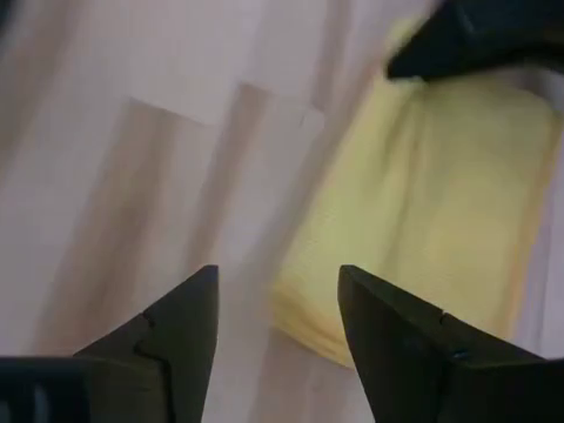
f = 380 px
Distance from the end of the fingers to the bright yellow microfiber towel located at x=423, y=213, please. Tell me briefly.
I estimate 10.8 centimetres.
